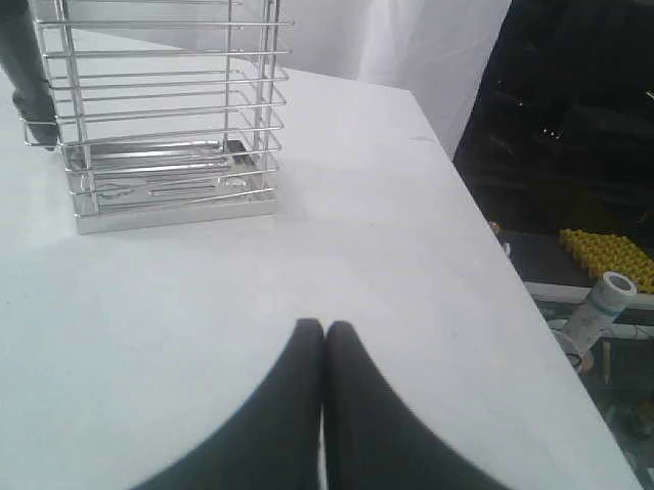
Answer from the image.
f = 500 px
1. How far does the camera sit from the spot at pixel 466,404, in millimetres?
316 mm.
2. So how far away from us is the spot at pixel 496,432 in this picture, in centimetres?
30.5 cm.
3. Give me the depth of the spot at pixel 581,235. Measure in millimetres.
1976 mm.
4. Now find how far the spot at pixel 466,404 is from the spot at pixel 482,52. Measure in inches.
23.2 in.
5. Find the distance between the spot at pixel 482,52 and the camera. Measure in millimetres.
741 mm.
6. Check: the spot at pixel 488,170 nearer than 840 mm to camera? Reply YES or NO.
NO.
